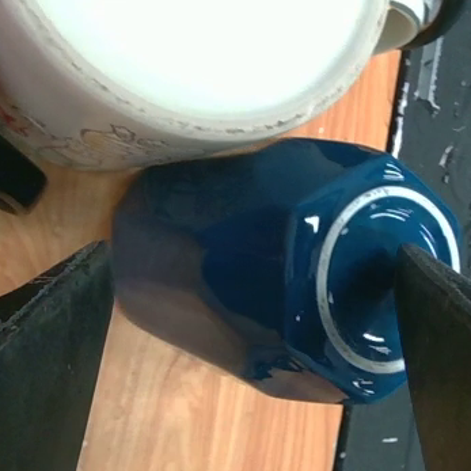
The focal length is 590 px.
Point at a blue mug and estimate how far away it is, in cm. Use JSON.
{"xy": [264, 232], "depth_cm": 14.1}
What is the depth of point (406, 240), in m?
0.148
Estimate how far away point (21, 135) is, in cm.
18.1
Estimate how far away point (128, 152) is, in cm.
15.2
